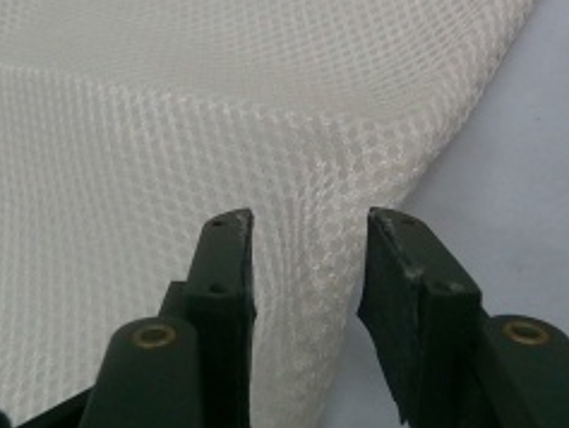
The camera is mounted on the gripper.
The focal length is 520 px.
Could you estimate how far point (x=3, y=256) is from the camera (cm)? No need to be exact.
I'd say 16 centimeters.

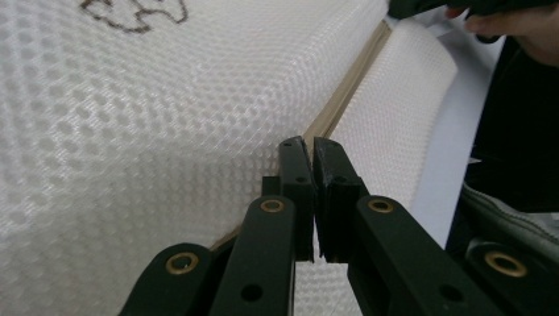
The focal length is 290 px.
Could you estimate how far point (x=435, y=196) is from the camera (cm)? No need to be exact.
I'd say 22 centimeters.

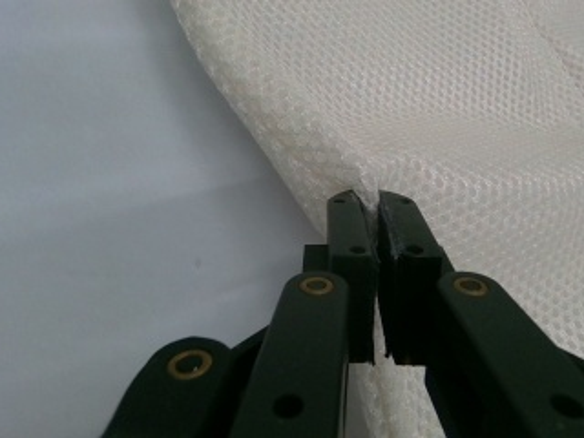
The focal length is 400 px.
Could you estimate how far point (x=42, y=77) is from the camera (cm)? No need to be exact.
I'd say 13 centimeters.

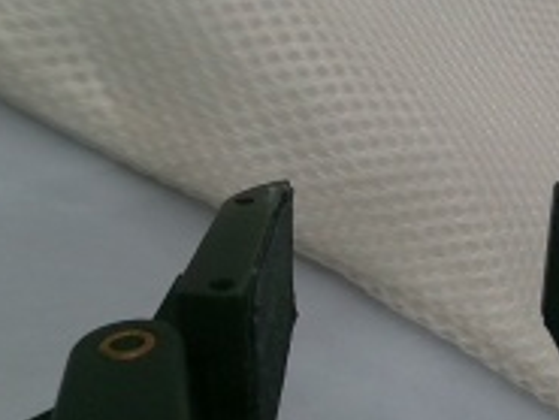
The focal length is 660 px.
Could you estimate how far point (x=210, y=330) is from the camera (cm)? No need to be exact.
I'd say 8 centimeters.

